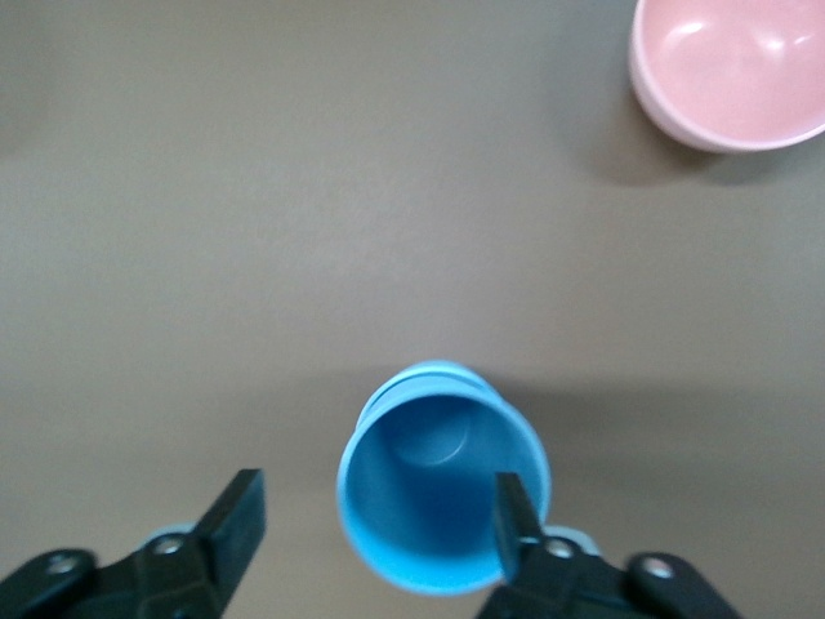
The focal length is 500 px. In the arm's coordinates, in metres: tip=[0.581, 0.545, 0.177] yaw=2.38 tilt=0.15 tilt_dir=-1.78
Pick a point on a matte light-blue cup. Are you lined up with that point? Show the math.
Matte light-blue cup: pixel (436, 432)
Going straight down, the gripper lands at: (417, 405)
Offset right in the picture ≈ 0.012 m
Offset up in the picture ≈ -0.018 m
Picture right, in the arm's axes = (cos(yaw), sin(yaw)) = (cos(2.38), sin(2.38)) = (-0.724, 0.690)
Picture up, in the arm's axes = (-sin(yaw), cos(yaw)) = (-0.690, -0.724)
Move = offset right · picture right + offset up · picture up = 0.012 · (-0.724, 0.690) + (-0.018) · (-0.690, -0.724) = (0.004, 0.021) m
Target = tip + move = (0.581, 0.545) + (0.004, 0.021) = (0.585, 0.566) m
Length of the move = √(0.004² + 0.021²) = 0.021 m
Lined up (within 0.02 m)? 0.021 ≥ 0.02, so no
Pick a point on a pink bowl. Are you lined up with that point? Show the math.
Pink bowl: pixel (726, 71)
Going straight down, the gripper lands at: (417, 405)
Offset right in the picture ≈ 0.205 m
Offset up in the picture ≈ 0.214 m
Picture right, in the arm's axes = (cos(yaw), sin(yaw)) = (cos(2.38), sin(2.38)) = (-0.724, 0.690)
Picture up, in the arm's axes = (-sin(yaw), cos(yaw)) = (-0.690, -0.724)
Move = offset right · picture right + offset up · picture up = 0.205 · (-0.724, 0.690) + 0.214 · (-0.690, -0.724) = (-0.296, -0.013) m
Target = tip + move = (0.581, 0.545) + (-0.296, -0.013) = (0.285, 0.532) m
Length of the move = √((-0.296)² + (-0.013)²) = 0.296 m
Lined up (within 0.02 m)? 0.296 ≥ 0.02, so no
